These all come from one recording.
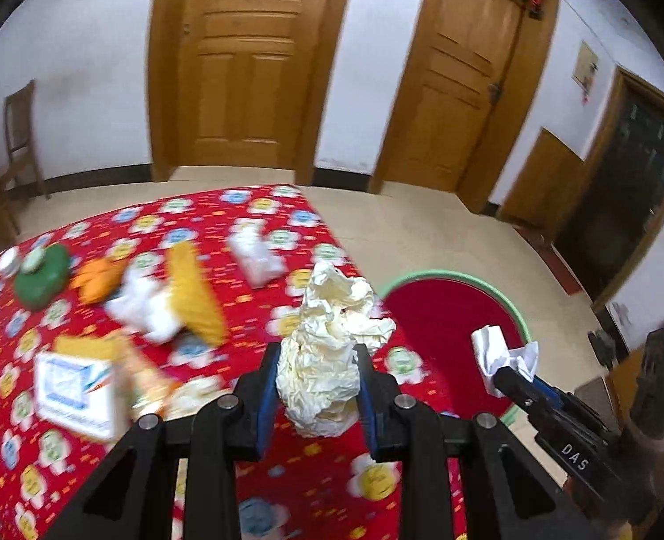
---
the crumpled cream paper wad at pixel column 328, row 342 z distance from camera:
10.2cm
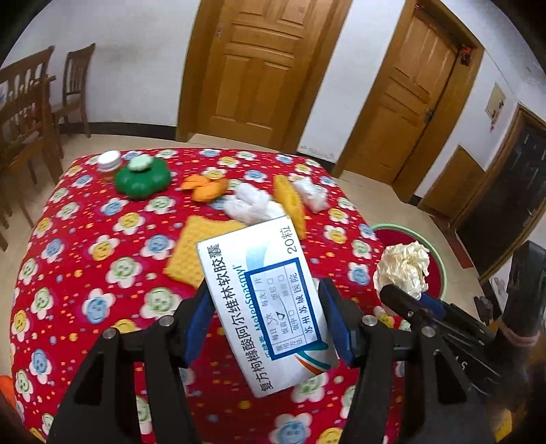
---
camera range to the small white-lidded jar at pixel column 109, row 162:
24.0cm
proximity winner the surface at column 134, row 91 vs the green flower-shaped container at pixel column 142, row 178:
the green flower-shaped container at pixel column 142, row 178
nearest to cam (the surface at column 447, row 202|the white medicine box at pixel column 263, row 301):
the white medicine box at pixel column 263, row 301
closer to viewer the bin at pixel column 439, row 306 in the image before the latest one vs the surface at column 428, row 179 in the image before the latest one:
the bin at pixel column 439, row 306 in the image before the latest one
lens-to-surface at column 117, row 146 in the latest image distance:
127.2cm
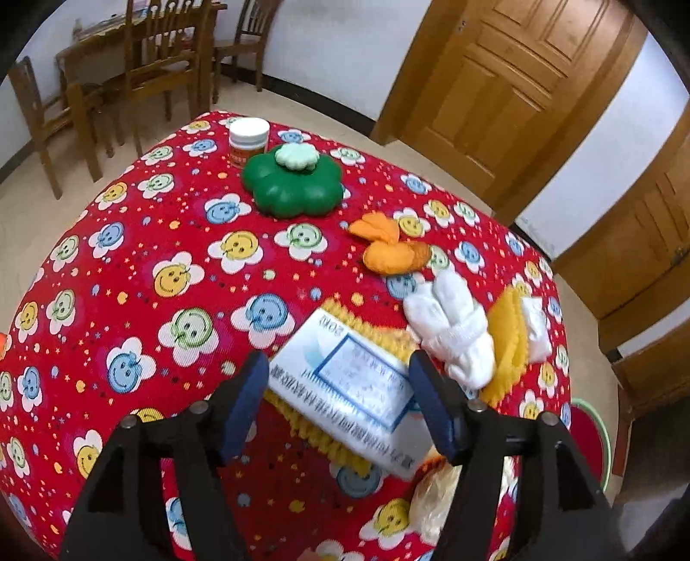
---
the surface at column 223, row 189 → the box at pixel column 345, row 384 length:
20.0cm
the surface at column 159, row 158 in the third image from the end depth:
126.6cm
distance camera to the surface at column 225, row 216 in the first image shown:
32.5cm
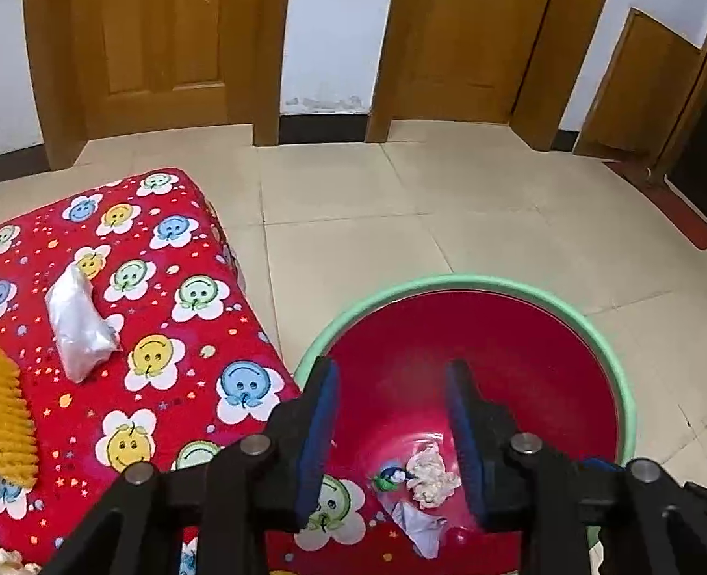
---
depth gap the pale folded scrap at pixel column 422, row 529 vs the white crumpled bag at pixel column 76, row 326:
18.2cm
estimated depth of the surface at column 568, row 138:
176.0cm
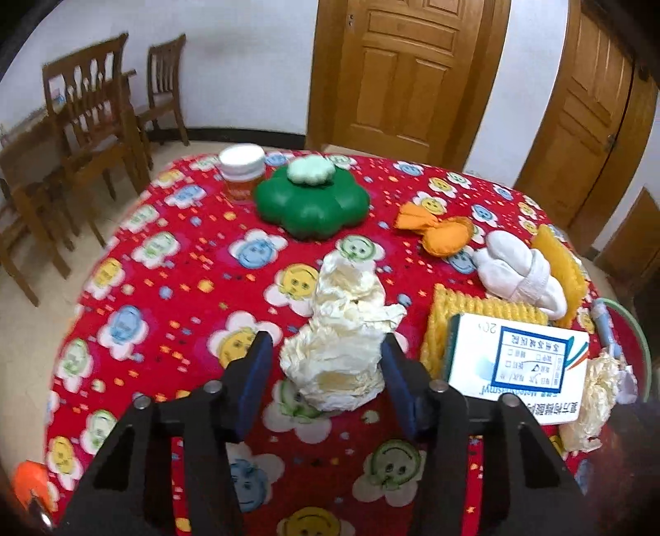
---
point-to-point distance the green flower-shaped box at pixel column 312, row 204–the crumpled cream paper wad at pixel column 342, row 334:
11.2cm
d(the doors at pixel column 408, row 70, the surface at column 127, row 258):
164.1cm
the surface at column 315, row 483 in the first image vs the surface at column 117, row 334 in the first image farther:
the surface at column 117, row 334 in the first image
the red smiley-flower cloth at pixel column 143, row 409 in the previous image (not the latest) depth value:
18.5cm
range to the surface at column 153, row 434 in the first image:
5.2cm
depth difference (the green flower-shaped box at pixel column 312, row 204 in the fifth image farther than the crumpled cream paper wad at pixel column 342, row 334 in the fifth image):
8.2cm
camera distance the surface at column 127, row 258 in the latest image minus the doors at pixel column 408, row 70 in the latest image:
-93.2cm
